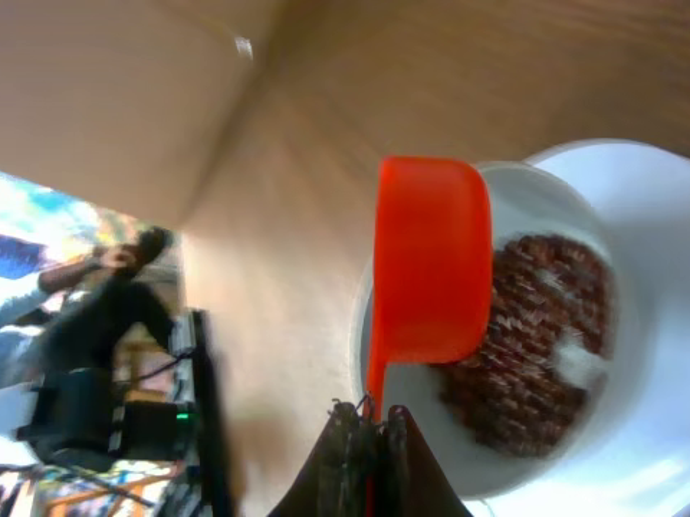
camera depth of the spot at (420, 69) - 39.5 cm
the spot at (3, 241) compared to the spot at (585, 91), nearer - the spot at (585, 91)
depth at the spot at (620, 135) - 22.4 cm
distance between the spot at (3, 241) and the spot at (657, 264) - 271.5 cm
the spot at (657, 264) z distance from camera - 15.5 cm
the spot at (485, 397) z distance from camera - 19.0 cm
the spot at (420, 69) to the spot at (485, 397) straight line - 30.1 cm
